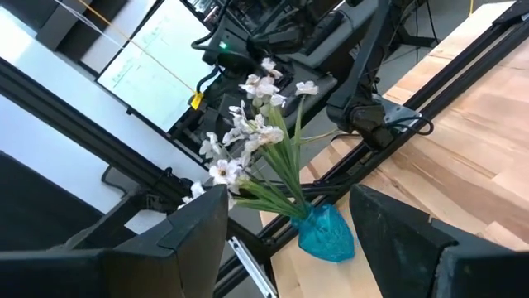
Q: distance from fingertips to the yellow tag located at (199, 95) (millimetres)? Answer in a sentence.
A: From the end effector fingertips to the yellow tag located at (199, 95) it is 383 millimetres.
Q: how should the end effector move to reach the blue vase located at (326, 240), relative to itself
(Unit: millimetres) Answer in a sentence.
A: The displacement from the fingertips to the blue vase located at (326, 240) in the end-effector frame is 81 millimetres to the right, 237 millimetres down and 262 millimetres forward.
